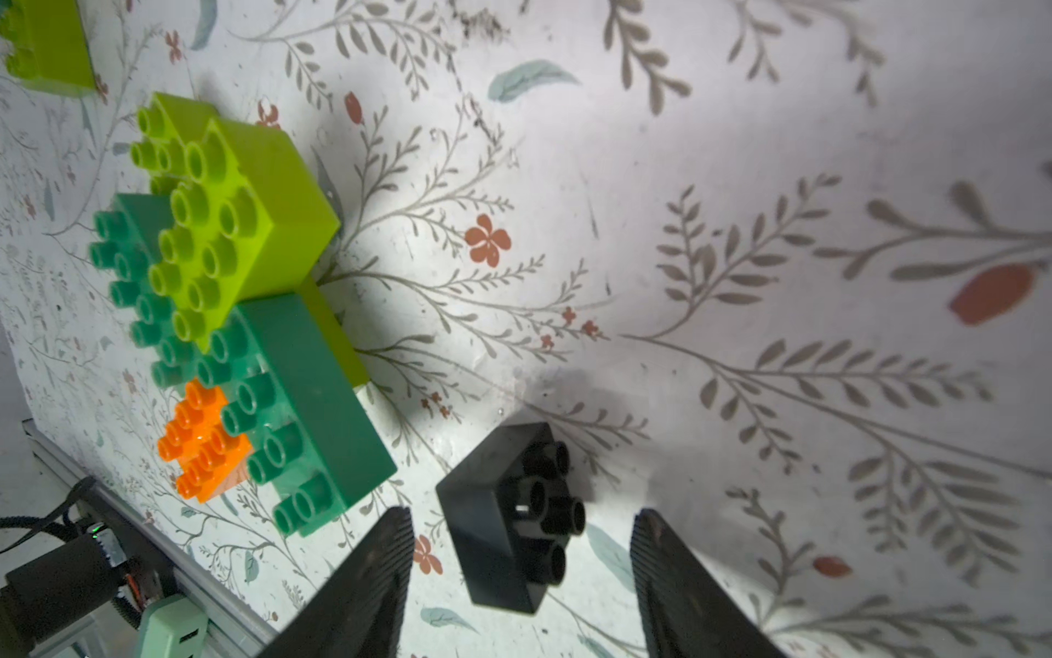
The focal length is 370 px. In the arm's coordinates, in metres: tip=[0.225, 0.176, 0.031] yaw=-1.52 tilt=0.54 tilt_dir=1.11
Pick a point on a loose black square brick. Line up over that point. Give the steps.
Loose black square brick: pixel (513, 523)
Going straight down, the gripper lands at: (524, 532)
Offset right in the image: about 0.003 m
Offset up in the image: about 0.011 m
Image right, in the arm's axes = (cos(yaw), sin(yaw)) = (cos(-1.52), sin(-1.52)) = (0.051, -0.999)
Image up, in the arm's axes = (-sin(yaw), cos(yaw)) = (0.999, 0.051)
Move = offset right * image right + offset up * image up = 0.003 * (0.051, -0.999) + 0.011 * (0.999, 0.051) = (0.011, -0.002) m
New position = tip + move = (0.225, 0.176) + (0.011, -0.002) = (0.236, 0.174) m
Distance to move = sqrt(0.011^2 + (-0.002)^2) = 0.011 m
Lined up to begin with (within 0.02 m)? 0.011 < 0.02, so yes
